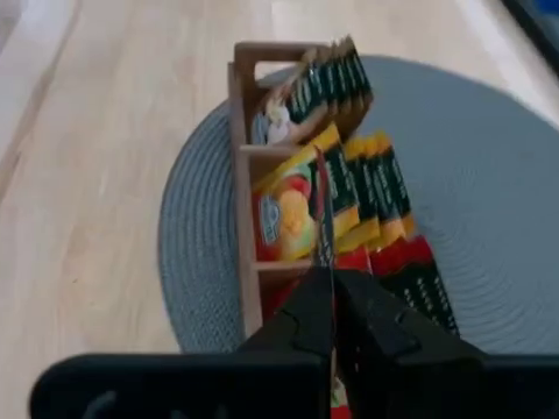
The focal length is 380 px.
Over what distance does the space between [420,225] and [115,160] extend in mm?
222

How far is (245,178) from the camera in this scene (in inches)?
8.35

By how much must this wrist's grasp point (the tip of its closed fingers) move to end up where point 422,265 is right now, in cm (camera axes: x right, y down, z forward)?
(4.5, 0.5, 5.1)

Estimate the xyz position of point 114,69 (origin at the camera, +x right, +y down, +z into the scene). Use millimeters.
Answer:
(-140, -120, 331)

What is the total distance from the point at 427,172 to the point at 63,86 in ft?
0.982

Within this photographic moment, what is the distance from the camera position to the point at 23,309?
0.698ft

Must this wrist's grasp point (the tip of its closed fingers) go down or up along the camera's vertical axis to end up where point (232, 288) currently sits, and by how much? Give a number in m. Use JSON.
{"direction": "down", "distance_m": 0.027}

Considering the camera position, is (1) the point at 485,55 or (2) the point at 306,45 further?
(1) the point at 485,55

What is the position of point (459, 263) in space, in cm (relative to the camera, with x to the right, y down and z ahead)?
(12.1, 3.7, 25.1)

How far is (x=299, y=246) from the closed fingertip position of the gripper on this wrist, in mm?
90

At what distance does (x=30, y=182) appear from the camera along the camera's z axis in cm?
26.0

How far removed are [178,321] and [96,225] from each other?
0.086 metres

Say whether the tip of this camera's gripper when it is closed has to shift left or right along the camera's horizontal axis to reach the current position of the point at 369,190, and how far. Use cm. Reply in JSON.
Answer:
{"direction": "right", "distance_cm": 3.0}

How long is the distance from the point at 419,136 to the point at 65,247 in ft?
0.901

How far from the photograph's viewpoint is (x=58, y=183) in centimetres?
26.2

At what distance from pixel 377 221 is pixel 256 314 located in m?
0.071

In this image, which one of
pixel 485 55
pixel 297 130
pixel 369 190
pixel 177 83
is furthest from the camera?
pixel 485 55

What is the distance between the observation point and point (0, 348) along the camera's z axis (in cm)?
20.1

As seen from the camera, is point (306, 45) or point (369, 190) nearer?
point (369, 190)

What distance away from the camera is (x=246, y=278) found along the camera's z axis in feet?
0.586

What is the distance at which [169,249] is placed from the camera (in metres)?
0.239

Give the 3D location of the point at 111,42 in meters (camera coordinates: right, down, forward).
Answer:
(-0.152, -0.151, 0.352)

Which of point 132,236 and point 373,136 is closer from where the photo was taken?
point 373,136

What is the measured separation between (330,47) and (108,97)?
18.3 centimetres

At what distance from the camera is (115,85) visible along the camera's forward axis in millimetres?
320

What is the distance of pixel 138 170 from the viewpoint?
27.3 cm

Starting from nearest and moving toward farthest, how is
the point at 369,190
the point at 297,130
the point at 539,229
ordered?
the point at 369,190
the point at 297,130
the point at 539,229
